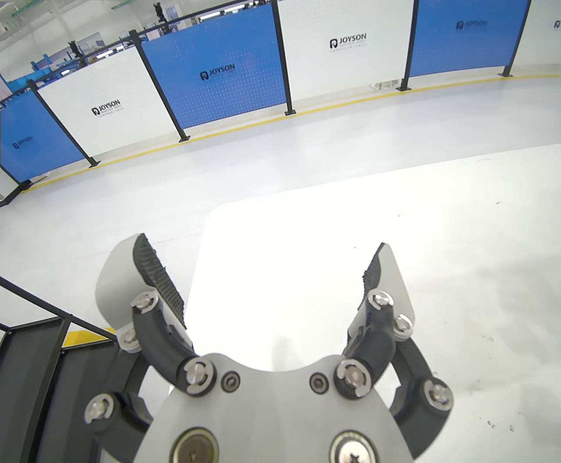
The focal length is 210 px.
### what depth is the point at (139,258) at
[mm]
around 93 mm

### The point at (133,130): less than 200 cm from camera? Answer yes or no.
no

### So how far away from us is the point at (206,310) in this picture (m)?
around 0.319 m

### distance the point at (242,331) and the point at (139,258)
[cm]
around 23.0 cm

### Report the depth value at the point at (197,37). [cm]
around 220.1 cm

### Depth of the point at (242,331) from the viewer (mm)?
around 288 mm

